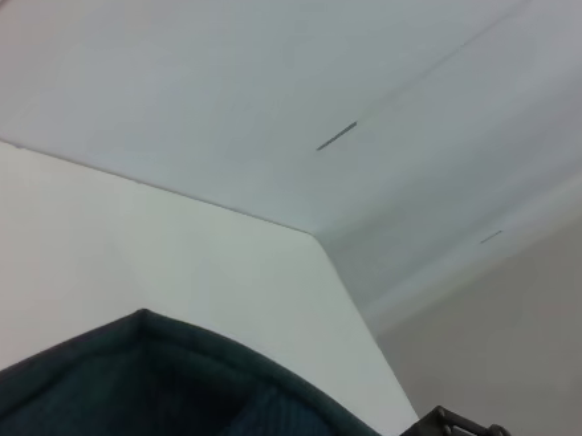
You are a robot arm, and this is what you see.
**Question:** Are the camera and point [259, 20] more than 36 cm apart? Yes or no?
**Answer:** yes

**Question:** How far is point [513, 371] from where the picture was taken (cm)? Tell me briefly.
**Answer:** Close to 150.8 cm.

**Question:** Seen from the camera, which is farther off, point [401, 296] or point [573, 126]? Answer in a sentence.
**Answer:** Point [401, 296] sits farther back.

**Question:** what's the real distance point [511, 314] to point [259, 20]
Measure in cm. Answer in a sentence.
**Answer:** I get 114.0 cm.

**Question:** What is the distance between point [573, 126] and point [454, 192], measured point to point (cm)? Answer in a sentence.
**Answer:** I'd say 16.1 cm.

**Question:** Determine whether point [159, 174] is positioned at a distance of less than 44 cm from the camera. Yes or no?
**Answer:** no

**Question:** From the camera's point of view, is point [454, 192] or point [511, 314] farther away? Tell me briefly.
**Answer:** Point [511, 314], by depth.

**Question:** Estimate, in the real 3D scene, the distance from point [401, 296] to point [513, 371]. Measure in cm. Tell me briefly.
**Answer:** roughly 28.1 cm

